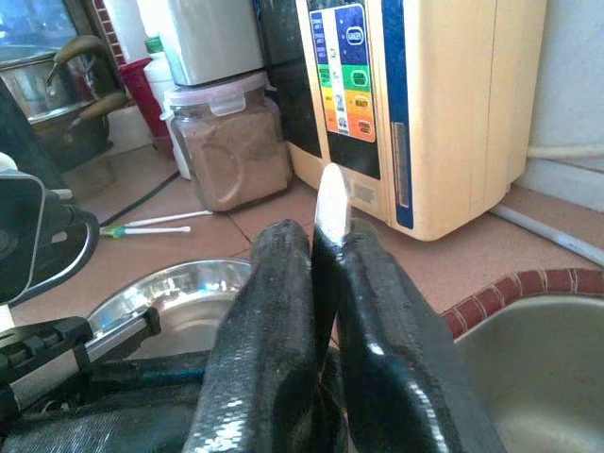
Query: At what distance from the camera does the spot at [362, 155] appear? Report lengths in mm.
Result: 323 mm
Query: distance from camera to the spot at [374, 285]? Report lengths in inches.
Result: 2.6 in
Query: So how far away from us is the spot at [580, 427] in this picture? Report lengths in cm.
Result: 29.8 cm
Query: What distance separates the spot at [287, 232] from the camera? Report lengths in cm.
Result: 8.2 cm
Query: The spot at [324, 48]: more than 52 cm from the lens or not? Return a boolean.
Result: False
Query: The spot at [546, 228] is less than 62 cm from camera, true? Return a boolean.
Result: True
